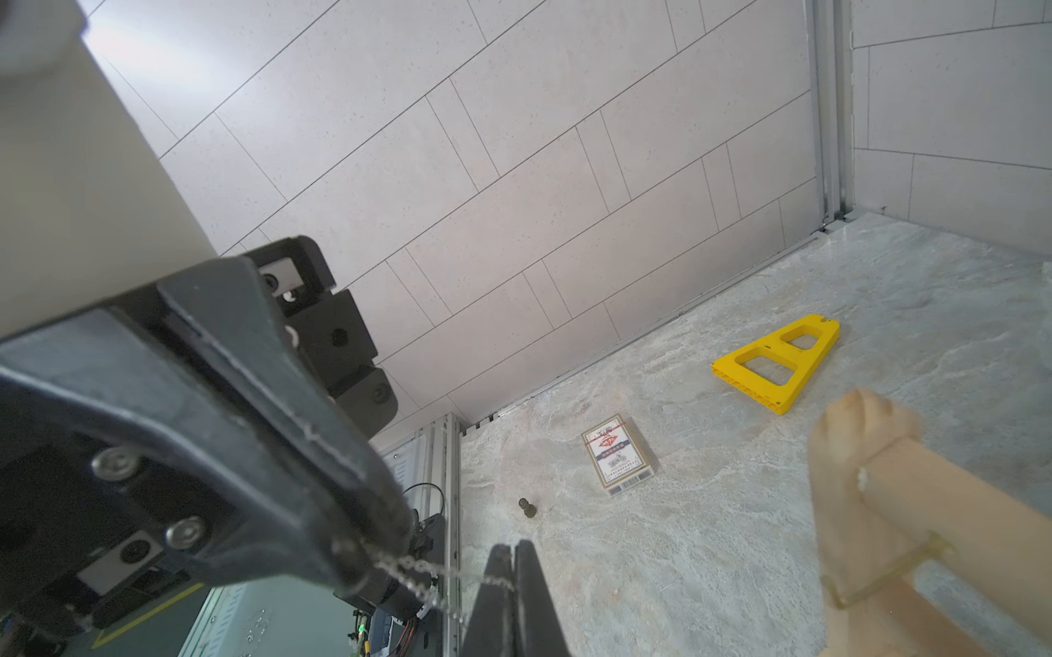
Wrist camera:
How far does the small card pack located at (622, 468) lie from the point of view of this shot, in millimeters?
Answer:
roughly 440 mm
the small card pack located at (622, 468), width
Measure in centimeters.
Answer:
roughly 5.9 cm
